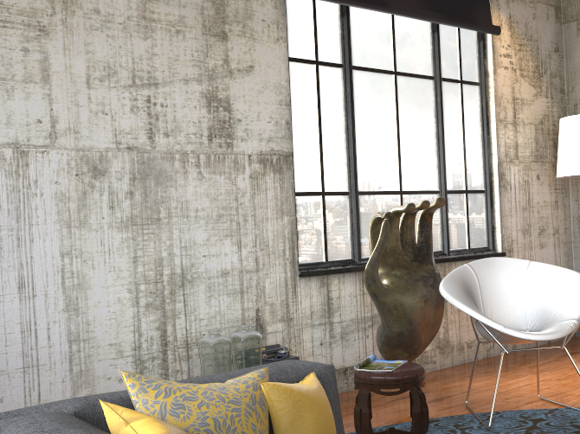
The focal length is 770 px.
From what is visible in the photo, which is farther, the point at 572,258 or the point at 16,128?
the point at 572,258

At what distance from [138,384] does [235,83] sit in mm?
3558

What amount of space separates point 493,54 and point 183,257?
12.8ft

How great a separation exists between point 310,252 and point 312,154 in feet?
2.51

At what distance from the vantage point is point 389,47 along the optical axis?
21.6 ft

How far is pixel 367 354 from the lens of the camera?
6159mm

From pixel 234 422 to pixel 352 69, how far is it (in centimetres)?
456

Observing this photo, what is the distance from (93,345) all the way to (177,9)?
7.47 feet

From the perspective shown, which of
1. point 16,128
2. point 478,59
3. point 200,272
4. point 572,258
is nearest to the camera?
point 16,128

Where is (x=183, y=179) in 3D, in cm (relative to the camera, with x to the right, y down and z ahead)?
(-71, -25, 518)

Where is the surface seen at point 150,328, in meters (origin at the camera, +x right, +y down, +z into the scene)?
(-0.90, 0.72, 4.98)

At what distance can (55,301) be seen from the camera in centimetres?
461

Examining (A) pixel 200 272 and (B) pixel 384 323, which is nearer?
(A) pixel 200 272

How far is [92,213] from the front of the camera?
477 centimetres

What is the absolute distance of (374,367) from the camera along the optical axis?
4411mm

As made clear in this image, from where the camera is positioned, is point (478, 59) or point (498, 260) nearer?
point (498, 260)

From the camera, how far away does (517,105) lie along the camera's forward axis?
755 centimetres

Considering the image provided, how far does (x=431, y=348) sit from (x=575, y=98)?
3295 mm

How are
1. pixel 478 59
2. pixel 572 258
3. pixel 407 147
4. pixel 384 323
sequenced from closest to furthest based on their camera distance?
1. pixel 384 323
2. pixel 407 147
3. pixel 478 59
4. pixel 572 258

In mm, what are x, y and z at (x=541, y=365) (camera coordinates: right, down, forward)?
(2203, 1301, 6617)

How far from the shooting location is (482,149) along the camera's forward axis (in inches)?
289

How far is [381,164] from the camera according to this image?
6.49 metres

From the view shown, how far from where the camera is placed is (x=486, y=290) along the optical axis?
530cm
